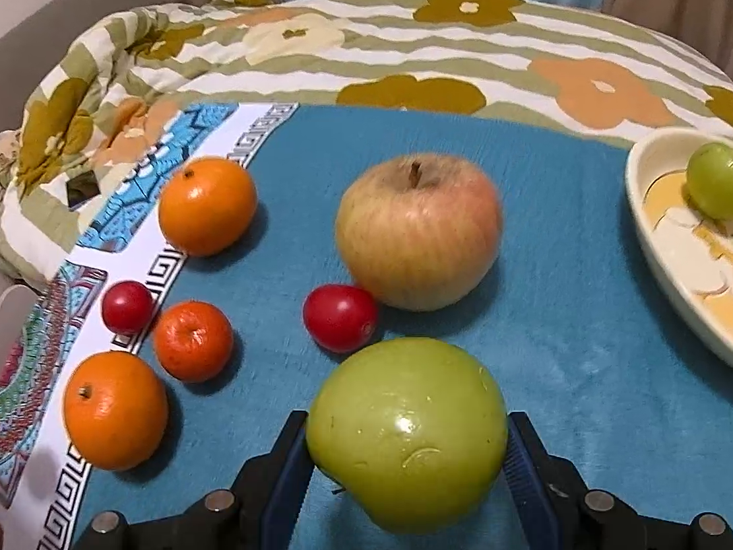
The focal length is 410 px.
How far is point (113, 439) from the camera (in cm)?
13.5
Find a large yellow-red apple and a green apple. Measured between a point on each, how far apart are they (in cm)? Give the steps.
Large yellow-red apple: pixel (417, 232), depth ≈ 14.6 cm
Green apple: pixel (409, 433), depth ≈ 8.9 cm
Offset across the image ≈ 5.8 cm
Depth offset = 14.6 - 8.9 = 5.7 cm
Distance = √(offset across the image² + depth offset²) = √(5.8² + 5.7²) = 8.1 cm
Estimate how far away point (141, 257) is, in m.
0.230
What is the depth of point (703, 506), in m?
0.135
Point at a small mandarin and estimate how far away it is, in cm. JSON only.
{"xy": [192, 341], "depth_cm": 16.4}
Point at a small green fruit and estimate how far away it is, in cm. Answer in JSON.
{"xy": [722, 181], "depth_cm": 17.9}
